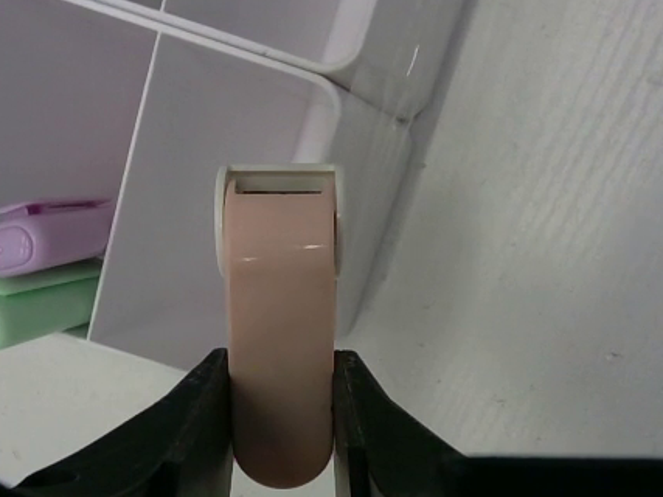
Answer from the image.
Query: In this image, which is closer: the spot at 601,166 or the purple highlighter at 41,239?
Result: The purple highlighter at 41,239, I think.
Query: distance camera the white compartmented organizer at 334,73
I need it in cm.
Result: The white compartmented organizer at 334,73 sits about 16.2 cm away.
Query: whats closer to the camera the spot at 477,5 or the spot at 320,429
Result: That's the spot at 320,429.
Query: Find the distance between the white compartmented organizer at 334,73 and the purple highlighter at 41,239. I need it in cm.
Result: I get 8.7 cm.
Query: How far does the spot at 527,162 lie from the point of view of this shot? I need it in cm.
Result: Estimated at 21.3 cm.
